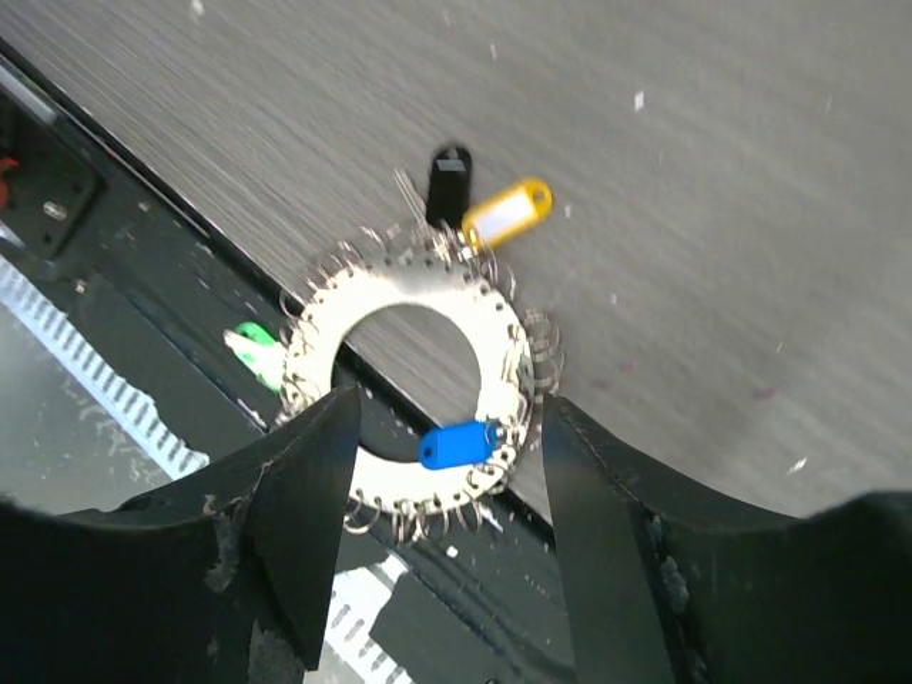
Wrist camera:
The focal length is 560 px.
The gap from the gripper tips to the dark strip is around 27.3 cm.
In the pointing direction, the distance still to close between the jaws and the blue-tagged key is 5.8 cm.
The horizontal offset in the image from the tool tip to the blue-tagged key is 0.3 cm right.
